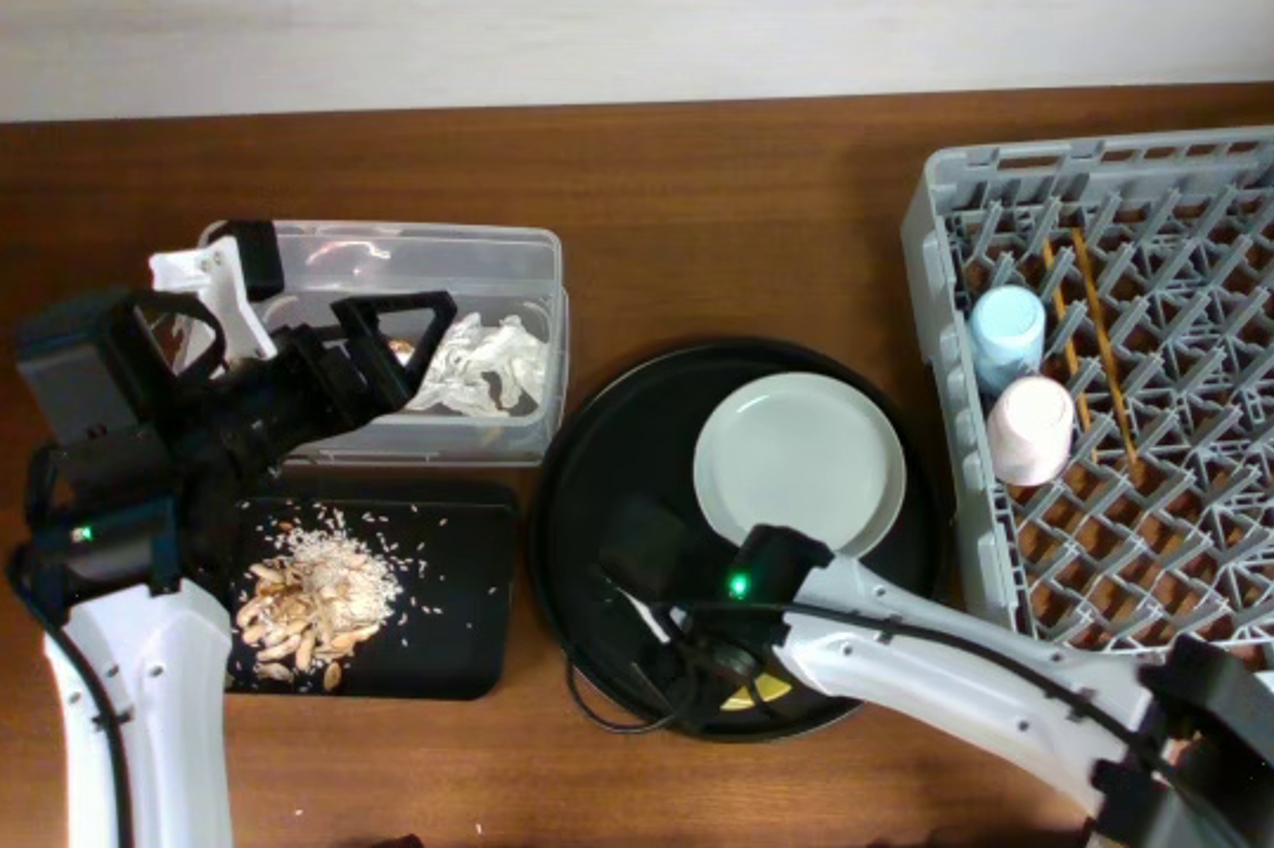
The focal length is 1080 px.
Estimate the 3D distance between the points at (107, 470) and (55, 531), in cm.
4.5
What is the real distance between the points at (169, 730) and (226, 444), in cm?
18.0
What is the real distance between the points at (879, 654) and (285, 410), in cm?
34.9
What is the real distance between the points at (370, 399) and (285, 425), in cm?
4.8
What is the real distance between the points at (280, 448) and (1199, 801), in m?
0.497
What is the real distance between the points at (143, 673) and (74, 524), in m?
0.088
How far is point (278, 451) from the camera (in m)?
0.607
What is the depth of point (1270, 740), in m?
0.441
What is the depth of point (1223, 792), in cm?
46.1
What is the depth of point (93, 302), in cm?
53.4
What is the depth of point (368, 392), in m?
0.616
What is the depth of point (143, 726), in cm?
44.3
